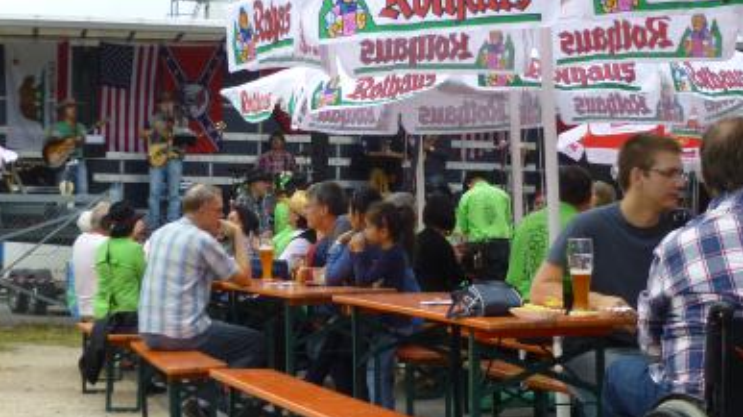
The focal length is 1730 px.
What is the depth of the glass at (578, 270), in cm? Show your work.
Edge pixels: (580, 238), (580, 311)
True size ≈ 24.2 cm
Apparent size = 311 - 238 = 73 px
Depth = focal length * true size / apparent size = 1730 * 24.2 / 73 = 573.5 cm
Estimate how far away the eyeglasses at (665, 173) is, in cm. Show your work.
Edge pixels: (649, 170), (685, 175)
True size ≈ 11.6 cm
Apparent size = sqrt((685 - 649)^2 + (175 - 170)^2) = 36 px
Depth = focal length * true size / apparent size = 1730 * 11.6 / 36 = 557.4 cm
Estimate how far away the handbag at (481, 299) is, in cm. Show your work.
Edge pixels: (450, 299), (522, 299)
True size ≈ 23.0 cm
Apparent size = 522 - 450 = 72 px
Depth = focal length * true size / apparent size = 1730 * 23.0 / 72 = 552.6 cm
